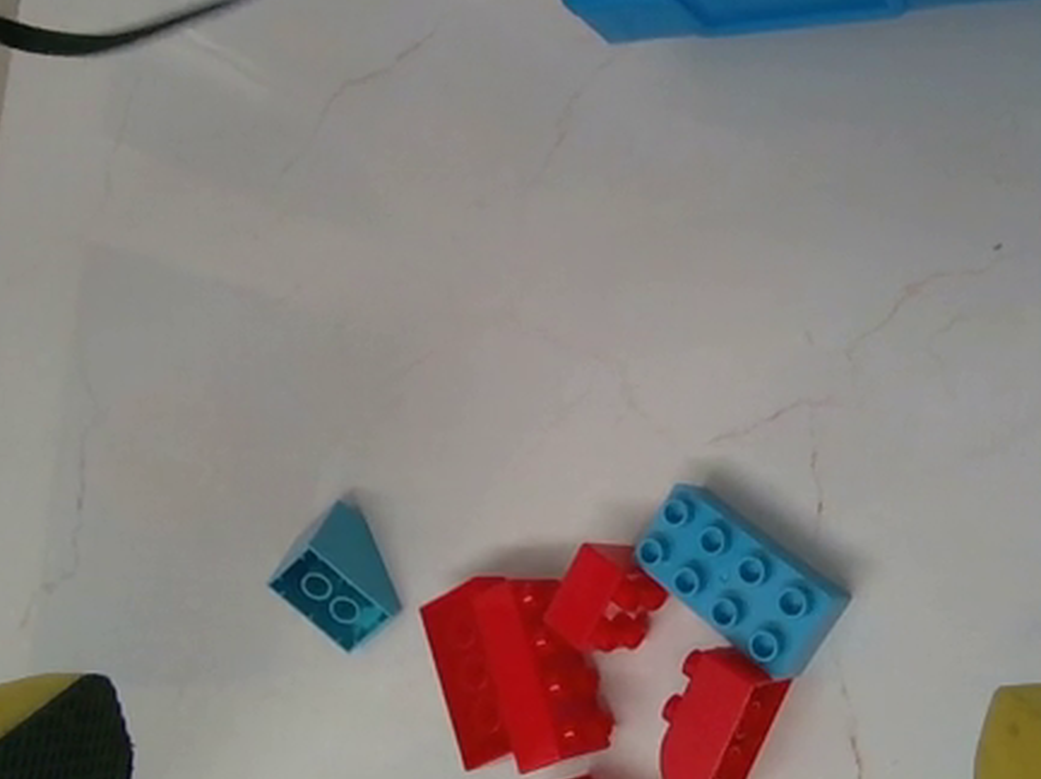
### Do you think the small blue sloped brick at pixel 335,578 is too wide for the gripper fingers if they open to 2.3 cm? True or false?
true

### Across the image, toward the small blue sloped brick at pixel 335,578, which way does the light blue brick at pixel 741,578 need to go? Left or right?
left

